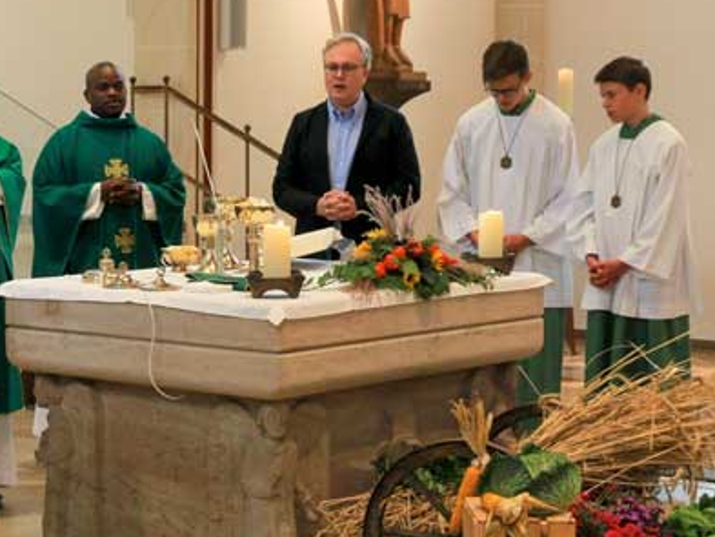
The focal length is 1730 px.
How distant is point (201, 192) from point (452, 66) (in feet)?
11.1

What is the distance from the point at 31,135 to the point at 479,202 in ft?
11.3

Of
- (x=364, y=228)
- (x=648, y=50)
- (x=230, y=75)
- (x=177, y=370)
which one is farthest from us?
(x=648, y=50)

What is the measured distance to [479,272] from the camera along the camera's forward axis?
5.45 m

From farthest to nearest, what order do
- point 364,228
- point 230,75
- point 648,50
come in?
point 648,50, point 230,75, point 364,228

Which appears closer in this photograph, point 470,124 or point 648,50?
point 470,124

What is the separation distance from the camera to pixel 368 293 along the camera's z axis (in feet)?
16.7

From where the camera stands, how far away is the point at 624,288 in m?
7.67

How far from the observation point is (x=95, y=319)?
5111 millimetres

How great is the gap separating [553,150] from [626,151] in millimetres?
473

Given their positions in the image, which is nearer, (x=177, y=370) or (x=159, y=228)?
(x=177, y=370)

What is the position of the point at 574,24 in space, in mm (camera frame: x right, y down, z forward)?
(1605, -1816, 13099)

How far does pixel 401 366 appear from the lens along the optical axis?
517 centimetres

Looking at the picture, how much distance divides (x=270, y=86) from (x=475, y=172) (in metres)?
2.84

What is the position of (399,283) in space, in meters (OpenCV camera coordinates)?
(0.12, 0.04, 5.14)

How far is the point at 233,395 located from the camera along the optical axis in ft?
16.0

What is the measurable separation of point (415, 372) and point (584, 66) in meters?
8.16

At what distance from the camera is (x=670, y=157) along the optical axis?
24.8ft

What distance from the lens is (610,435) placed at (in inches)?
204

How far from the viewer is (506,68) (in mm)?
7203

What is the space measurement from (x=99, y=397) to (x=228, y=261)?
2.13ft

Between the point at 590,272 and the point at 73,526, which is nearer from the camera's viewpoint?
the point at 73,526

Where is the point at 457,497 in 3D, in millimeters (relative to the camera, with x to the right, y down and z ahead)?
(273, 630, 4790)
